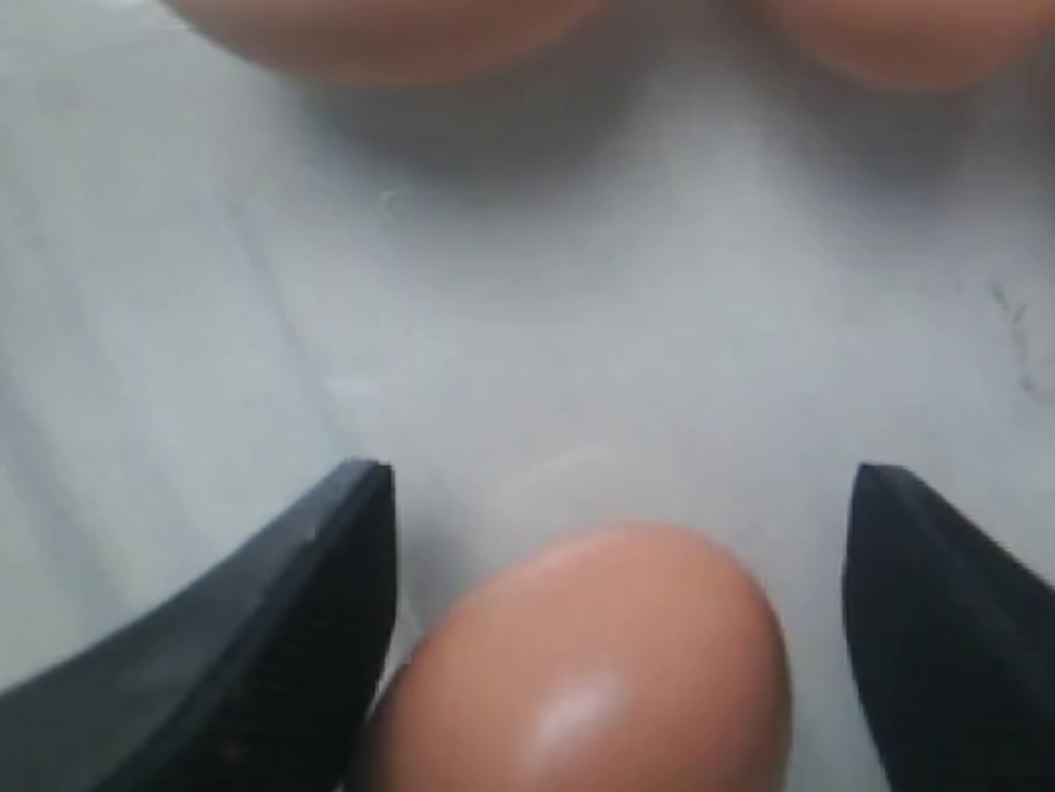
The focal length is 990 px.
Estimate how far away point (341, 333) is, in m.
0.136
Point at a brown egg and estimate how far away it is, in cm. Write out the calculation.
Position in the image: (620, 662)
Opposite edges: (414, 658), (785, 658)
Size in pixels = 785 - 414 = 371 px
Real size ≈ 3.7 cm
Distance from the camera = focal length · real size / size in pixels = 990 · 3.7 / 371 = 9.9 cm
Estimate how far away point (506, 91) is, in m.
0.136
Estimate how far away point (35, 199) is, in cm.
13.1
